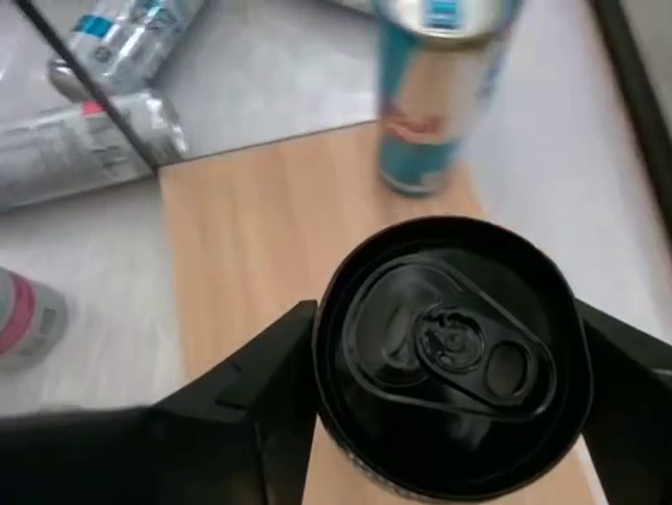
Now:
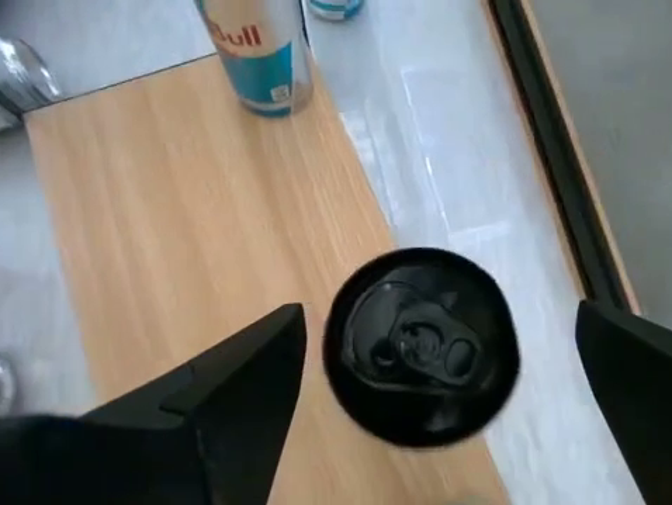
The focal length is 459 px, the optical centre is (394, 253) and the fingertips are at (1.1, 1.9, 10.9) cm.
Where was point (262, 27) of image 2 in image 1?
[444, 120]
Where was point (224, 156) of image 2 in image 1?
[353, 224]
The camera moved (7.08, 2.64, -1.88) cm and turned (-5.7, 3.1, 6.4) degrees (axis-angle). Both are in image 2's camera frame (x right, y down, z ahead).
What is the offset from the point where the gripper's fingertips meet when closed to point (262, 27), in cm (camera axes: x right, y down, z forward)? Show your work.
Same point in image 1: (444, 120)
Lens distortion: small
With the camera's turn undone = (444, 120) rotated by (5.7, -3.1, -6.4) degrees = (402, 66)
Parallax in x = 402 − 262 = 140 px
Pixels from centre = 402 − 394 = 8 px
Depth = (focal length × move right − pixels from centre × move ahead) ÷ parallax = (459 × 7.08 − 8 × (-1.88)) ÷ 140 = (3249.72 − (-15.04)) ÷ 140 = 3264.76 ÷ 140 = 23.3 cm
Right of the camera ≈ -6.8 cm
Down from the camera ≈ -11.6 cm
Offset = (right, down, depth) − fingertips = (-6.8, -11.6, 23.3) − (1.1, 1.9, 10.9) = (-7.9, -13.5, 12.4) cm
Between the fingers? no
